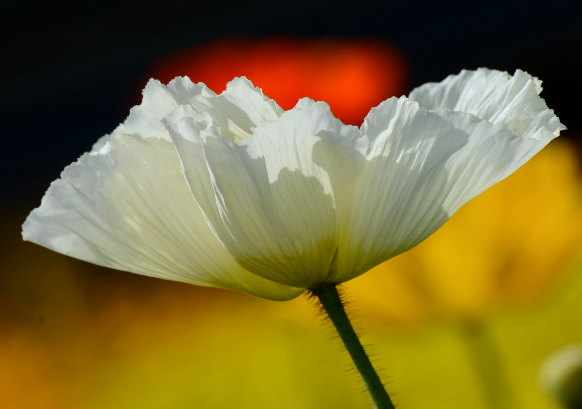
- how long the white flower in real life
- That's around 8.3 cm.
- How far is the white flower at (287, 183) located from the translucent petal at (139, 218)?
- It comes to 2.4 cm.
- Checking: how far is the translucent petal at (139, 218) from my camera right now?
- That's 13.3 cm.
